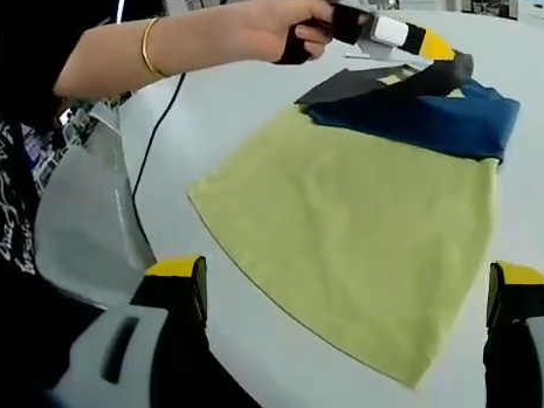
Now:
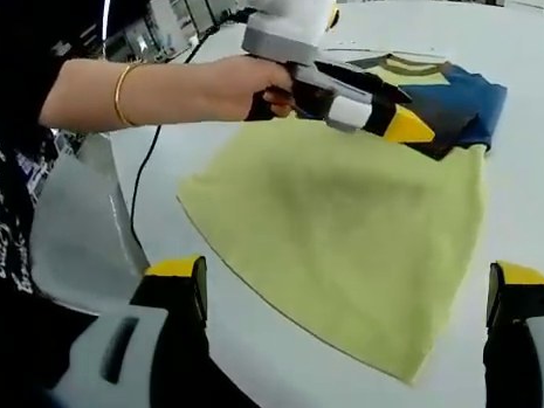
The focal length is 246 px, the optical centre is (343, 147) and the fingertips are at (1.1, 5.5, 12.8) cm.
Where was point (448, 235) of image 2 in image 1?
[457, 244]
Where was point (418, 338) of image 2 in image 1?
[424, 344]
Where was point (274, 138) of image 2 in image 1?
[288, 138]
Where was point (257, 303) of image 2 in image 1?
[264, 303]
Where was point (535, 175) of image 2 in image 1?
out of view
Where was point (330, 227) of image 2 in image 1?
[340, 228]
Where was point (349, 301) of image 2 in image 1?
[357, 304]
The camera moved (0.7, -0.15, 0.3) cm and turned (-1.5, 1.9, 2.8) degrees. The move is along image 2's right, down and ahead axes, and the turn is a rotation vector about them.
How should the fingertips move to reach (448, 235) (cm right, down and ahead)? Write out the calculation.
In image 1: (457, 244)
Lens distortion: too large to triangulate
Depth by eye ≈ 18.6 cm
Right of the camera ≈ 8.9 cm
Down from the camera ≈ 7.5 cm
From the fingertips = (right, down, depth) - fingertips = (8.9, 7.5, 18.6) - (1.1, 5.5, 12.8) = (7.8, 2.0, 5.8) cm
If I closed now, would that point be between the fingertips? no
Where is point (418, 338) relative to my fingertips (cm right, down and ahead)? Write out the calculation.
In image 1: (424, 344)
Lens distortion: too large to triangulate
Depth by eye ≈ 13.0 cm
Right of the camera ≈ 5.3 cm
Down from the camera ≈ 13.6 cm
From the fingertips = (right, down, depth) - fingertips = (5.3, 13.6, 13.0) - (1.1, 5.5, 12.8) = (4.2, 8.1, 0.2) cm
If I closed now, would that point be between the fingertips? no
